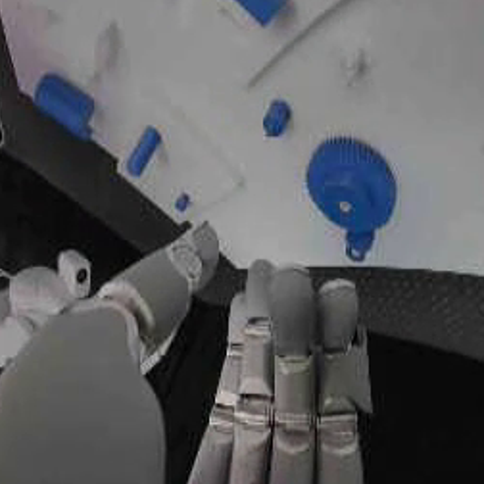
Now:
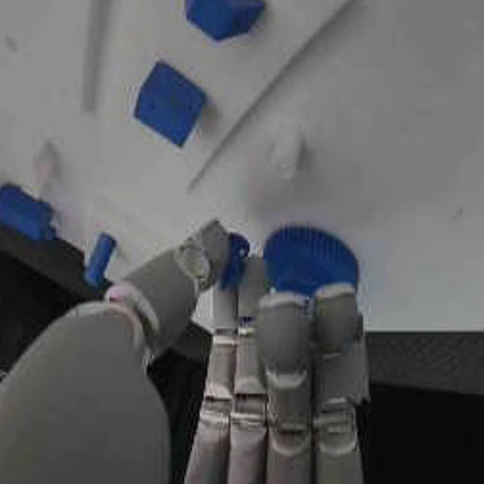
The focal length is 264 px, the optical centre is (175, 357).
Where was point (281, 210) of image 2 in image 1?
[333, 119]
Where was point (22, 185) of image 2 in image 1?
[69, 73]
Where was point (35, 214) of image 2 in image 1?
[77, 106]
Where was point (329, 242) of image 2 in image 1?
[373, 158]
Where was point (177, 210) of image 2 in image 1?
[232, 107]
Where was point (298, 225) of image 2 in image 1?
[347, 137]
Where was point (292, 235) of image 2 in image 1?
[341, 145]
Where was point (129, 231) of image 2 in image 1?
[177, 127]
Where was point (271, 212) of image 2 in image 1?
[324, 120]
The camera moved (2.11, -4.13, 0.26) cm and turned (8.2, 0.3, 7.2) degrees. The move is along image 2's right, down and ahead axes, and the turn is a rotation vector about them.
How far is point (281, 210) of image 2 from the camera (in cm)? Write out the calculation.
Match in image 1: (333, 119)
Lens distortion: too large to triangulate
Depth ≈ 12.5 cm
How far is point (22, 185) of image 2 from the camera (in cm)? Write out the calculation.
Match in image 1: (69, 73)
Lens distortion: too large to triangulate
Depth ≈ 21.0 cm
